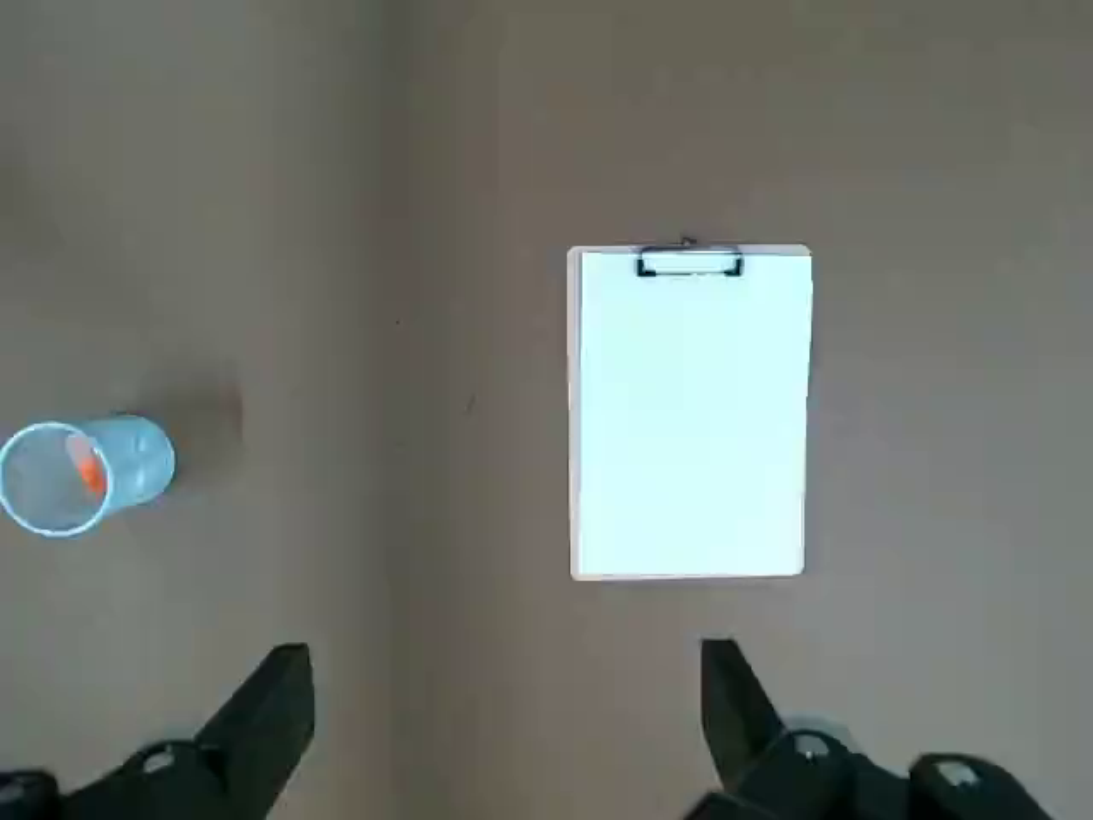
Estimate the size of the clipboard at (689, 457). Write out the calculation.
Real size ≈ 30.7 cm
Opposite edges: (689, 246), (689, 578)
Apparent size = 578 − 246 = 332 px
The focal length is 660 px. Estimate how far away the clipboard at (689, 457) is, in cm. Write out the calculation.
Depth = focal length × real size ÷ apparent size = 660 × 30.7 ÷ 332 = 61.0 cm
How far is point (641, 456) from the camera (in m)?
0.614
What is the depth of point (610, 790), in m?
0.643
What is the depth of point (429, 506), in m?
0.613
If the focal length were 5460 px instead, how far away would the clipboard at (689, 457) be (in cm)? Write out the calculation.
Depth = focal length × real size ÷ apparent size = 5460 × 30.7 ÷ 332 = 504.9 cm
